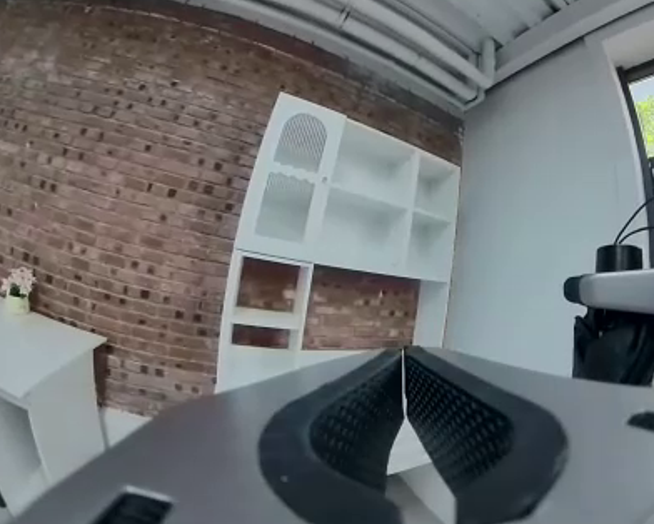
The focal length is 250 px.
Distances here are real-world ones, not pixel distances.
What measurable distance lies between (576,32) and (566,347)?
166.1 cm

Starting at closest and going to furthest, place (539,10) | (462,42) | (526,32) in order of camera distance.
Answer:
1. (539,10)
2. (526,32)
3. (462,42)

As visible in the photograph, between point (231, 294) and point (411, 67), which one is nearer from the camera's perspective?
point (231, 294)

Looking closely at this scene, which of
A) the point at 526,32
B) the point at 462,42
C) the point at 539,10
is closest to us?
the point at 539,10

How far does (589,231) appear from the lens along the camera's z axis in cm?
70.0

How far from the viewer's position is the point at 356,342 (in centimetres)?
136.9

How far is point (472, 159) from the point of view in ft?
4.595

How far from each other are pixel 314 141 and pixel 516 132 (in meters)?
1.194

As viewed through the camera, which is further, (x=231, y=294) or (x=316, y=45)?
(x=316, y=45)

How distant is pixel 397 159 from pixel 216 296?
1.108 meters

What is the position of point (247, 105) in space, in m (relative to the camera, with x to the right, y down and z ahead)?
(-0.440, -0.763, 1.142)

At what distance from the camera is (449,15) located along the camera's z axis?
0.941m

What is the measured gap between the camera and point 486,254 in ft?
4.155

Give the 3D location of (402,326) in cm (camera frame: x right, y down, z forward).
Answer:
(43.3, 39.2, 144.4)

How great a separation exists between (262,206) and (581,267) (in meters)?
1.362

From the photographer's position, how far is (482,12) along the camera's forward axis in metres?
0.816

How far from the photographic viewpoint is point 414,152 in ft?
3.541

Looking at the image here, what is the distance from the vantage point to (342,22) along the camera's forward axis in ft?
3.091

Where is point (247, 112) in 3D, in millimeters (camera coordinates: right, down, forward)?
(-434, -725, 1146)

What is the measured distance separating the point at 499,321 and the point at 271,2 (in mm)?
2134

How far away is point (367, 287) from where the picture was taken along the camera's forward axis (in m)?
1.370

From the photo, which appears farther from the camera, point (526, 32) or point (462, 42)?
point (462, 42)

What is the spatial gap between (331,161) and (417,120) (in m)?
0.884
